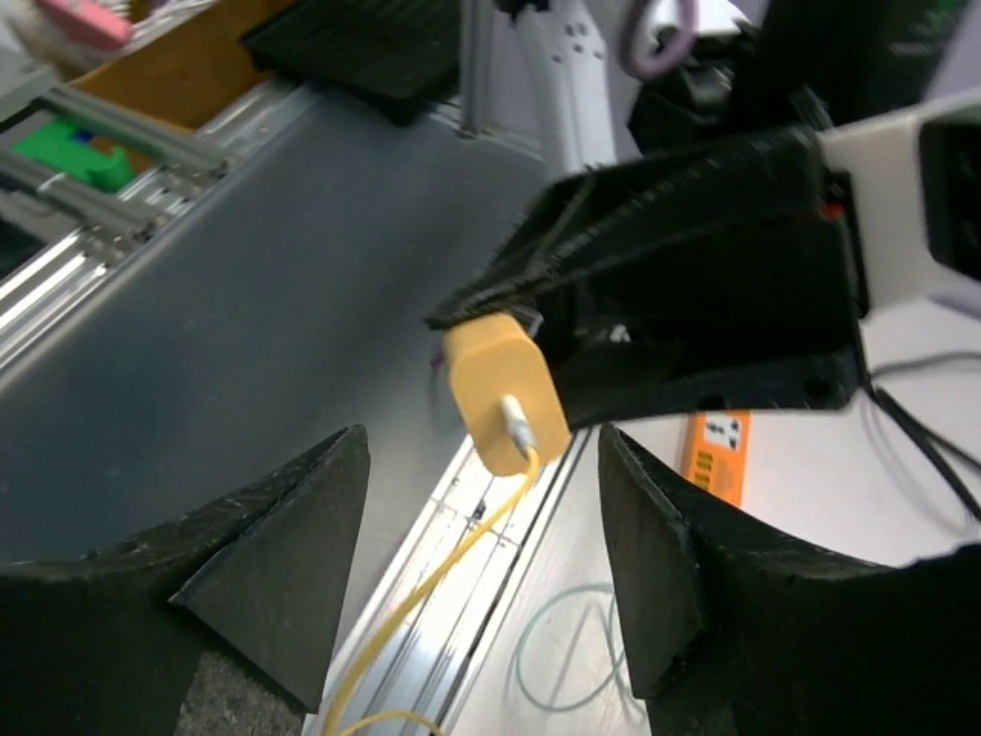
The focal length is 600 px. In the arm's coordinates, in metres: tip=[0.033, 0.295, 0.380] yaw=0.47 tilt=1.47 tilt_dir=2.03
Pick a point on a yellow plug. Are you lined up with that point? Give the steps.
Yellow plug: at (495, 364)
Where the gripper would land, going straight down: (455, 659)
Offset right in the picture ≈ 0.004 m
Offset up in the picture ≈ 0.028 m
Picture right, in the arm's axes = (cos(yaw), sin(yaw)) = (cos(0.47), sin(0.47)) = (0.892, 0.453)
Picture up, in the arm's axes = (-sin(yaw), cos(yaw)) = (-0.453, 0.892)
Move = offset right × picture right + offset up × picture up = 0.004 × (0.892, 0.453) + 0.028 × (-0.453, 0.892) = (-0.009, 0.027) m
Goal = tip + move = (0.033, 0.295) + (-0.009, 0.027) = (0.024, 0.322) m
Distance to move = √((-0.009)² + 0.027²) = 0.028 m
Lined up (within 0.02 m)? 0.028 ≥ 0.02, so no
